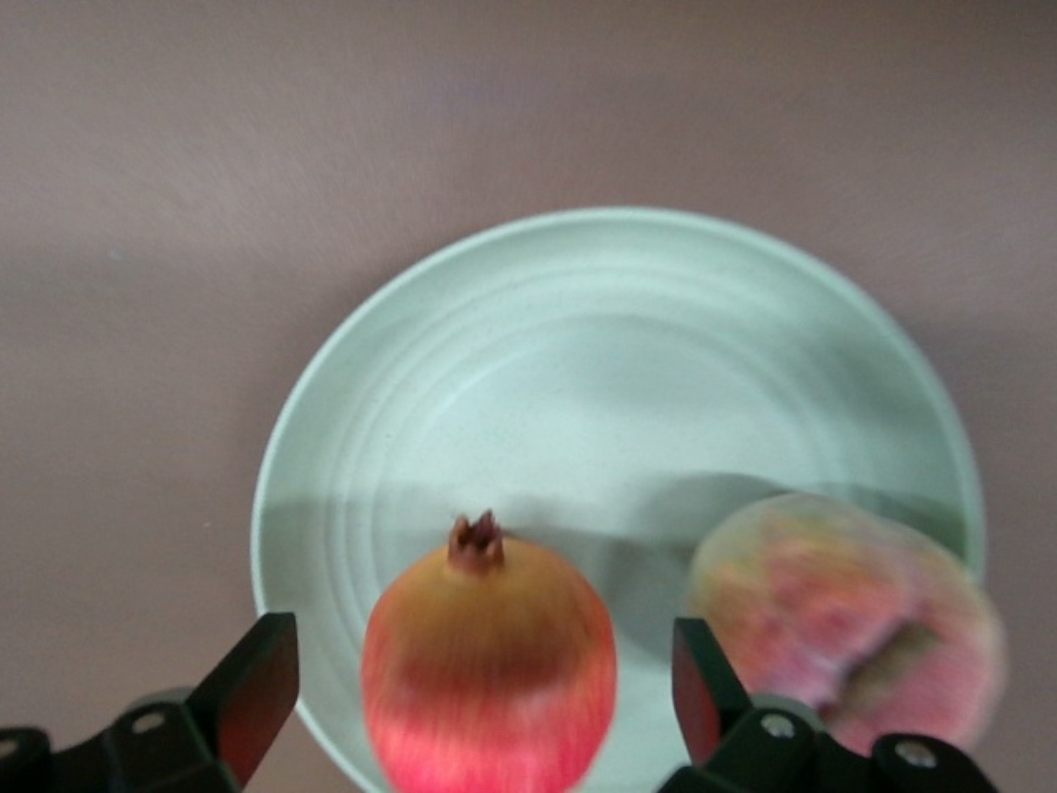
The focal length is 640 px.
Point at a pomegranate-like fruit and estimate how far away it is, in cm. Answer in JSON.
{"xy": [489, 668], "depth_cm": 15.6}
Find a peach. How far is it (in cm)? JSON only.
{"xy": [838, 612], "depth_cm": 16.0}
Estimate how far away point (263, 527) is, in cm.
20.5
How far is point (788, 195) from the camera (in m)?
0.201
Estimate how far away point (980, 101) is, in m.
0.194
